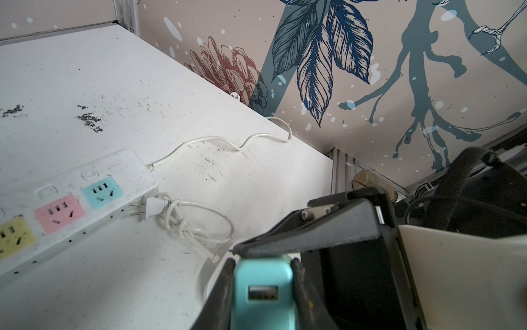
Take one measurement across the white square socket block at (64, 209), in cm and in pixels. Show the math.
Physical size ≈ 8.1 cm
Edges: (47, 179), (81, 238)
Apparent size = √((81 - 47)² + (238 - 179)²) = 68 px
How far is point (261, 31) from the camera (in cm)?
45.0
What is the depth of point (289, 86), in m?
0.514
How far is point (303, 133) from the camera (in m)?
0.597
